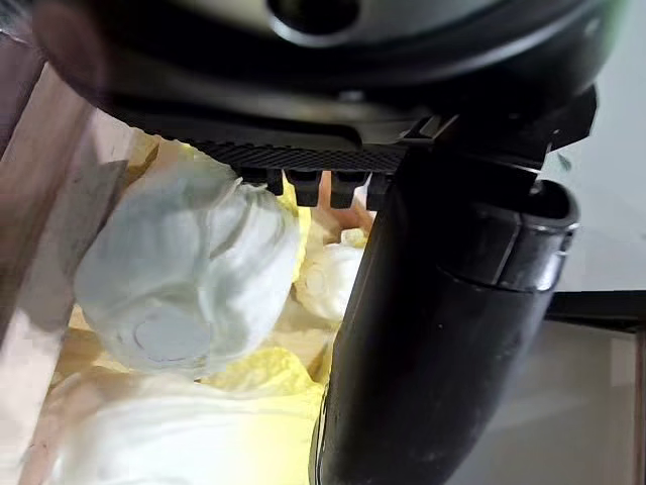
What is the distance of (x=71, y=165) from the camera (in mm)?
124

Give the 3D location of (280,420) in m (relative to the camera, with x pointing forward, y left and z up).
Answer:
(0.174, 0.032, -0.093)

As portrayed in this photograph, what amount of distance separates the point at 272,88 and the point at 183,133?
0.024 meters

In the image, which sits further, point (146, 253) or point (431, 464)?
point (146, 253)

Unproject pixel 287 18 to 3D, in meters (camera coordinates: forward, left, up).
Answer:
(0.037, 0.006, 0.029)

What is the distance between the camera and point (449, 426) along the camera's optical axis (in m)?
0.060

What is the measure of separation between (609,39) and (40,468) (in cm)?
17.9

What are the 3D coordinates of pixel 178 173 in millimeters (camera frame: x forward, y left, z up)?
(112, 58, 32)

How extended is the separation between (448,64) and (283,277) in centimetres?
9.6

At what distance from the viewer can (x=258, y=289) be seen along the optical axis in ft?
0.376

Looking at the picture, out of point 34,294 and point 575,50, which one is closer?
point 575,50

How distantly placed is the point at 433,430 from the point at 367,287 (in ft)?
0.104

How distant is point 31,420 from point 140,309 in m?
0.053

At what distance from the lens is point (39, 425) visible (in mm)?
101

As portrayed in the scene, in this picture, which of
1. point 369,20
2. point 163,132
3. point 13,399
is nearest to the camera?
point 369,20

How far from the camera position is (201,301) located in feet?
0.356

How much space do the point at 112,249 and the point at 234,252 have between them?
42 millimetres

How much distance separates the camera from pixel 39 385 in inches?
4.06

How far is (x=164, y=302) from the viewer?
105 millimetres

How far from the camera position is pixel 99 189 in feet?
0.383

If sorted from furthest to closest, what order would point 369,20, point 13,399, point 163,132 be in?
point 13,399
point 163,132
point 369,20

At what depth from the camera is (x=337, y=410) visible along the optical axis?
0.240 feet

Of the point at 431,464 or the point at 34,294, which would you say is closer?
the point at 431,464
